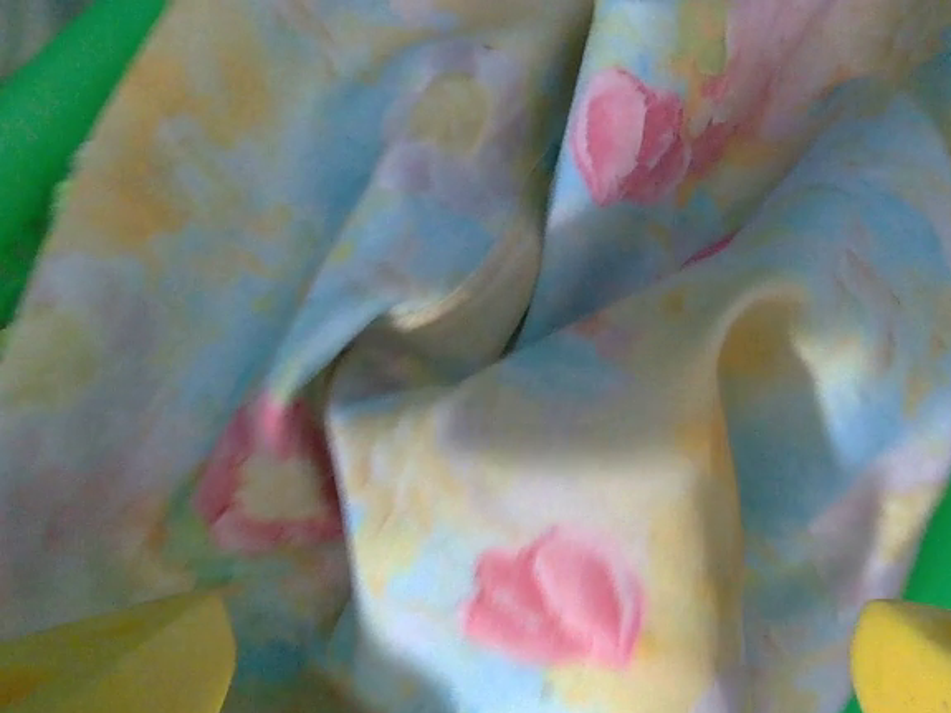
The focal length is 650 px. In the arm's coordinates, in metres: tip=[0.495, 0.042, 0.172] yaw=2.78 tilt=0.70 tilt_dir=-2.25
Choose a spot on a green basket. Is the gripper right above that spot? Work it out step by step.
Green basket: pixel (53, 100)
Going straight down, the gripper lands at: (500, 606)
Offset right in the image ≈ -0.099 m
Offset up in the image ≈ 0.109 m
Image right, in the arm's axes = (cos(yaw), sin(yaw)) = (cos(2.78), sin(2.78)) = (-0.935, 0.354)
Image up, in the arm's axes = (-sin(yaw), cos(yaw)) = (-0.354, -0.935)
Move = offset right · image right + offset up · image up = -0.099 · (-0.935, 0.354) + 0.109 · (-0.354, -0.935) = (0.054, -0.137) m
New position = tip + move = (0.495, 0.042) + (0.054, -0.137) = (0.549, -0.095) m
Distance to move = √(0.054² + (-0.137)²) = 0.147 m
Lined up (within 0.02 m)? 0.147 ≥ 0.02, so no
